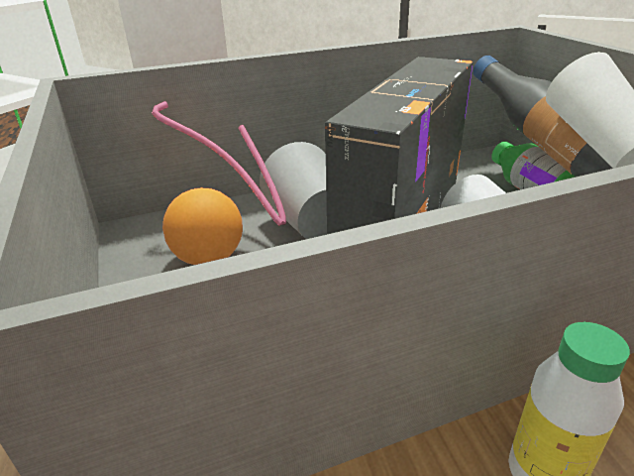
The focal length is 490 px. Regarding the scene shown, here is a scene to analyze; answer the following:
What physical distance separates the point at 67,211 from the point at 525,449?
0.38 metres

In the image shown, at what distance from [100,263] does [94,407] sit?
32.0cm

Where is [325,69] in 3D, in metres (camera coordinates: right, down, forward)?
(0.010, -0.202, 0.583)

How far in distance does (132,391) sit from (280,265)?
9.0 cm

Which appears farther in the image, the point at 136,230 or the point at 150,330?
the point at 136,230

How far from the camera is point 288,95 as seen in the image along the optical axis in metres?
0.58

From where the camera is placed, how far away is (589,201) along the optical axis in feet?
0.89

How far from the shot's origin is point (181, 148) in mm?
569

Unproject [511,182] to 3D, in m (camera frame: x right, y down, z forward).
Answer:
(0.245, -0.069, 0.611)

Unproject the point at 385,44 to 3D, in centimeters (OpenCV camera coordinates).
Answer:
(8.4, -23.7, 59.4)

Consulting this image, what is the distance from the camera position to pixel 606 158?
44.1 cm

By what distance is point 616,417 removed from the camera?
25.1 centimetres

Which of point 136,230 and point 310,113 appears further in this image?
point 310,113

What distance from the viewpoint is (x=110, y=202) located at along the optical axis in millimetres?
571

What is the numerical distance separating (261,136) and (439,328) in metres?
0.39

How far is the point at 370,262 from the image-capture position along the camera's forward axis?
0.23 metres

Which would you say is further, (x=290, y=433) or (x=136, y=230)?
(x=136, y=230)

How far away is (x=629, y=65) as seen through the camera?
0.52m

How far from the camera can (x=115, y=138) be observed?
536 millimetres

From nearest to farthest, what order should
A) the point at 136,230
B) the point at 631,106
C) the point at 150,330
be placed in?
the point at 150,330, the point at 631,106, the point at 136,230

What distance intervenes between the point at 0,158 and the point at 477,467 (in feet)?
4.90

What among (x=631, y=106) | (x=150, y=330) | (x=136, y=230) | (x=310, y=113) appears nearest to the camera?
(x=150, y=330)

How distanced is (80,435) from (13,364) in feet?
0.17
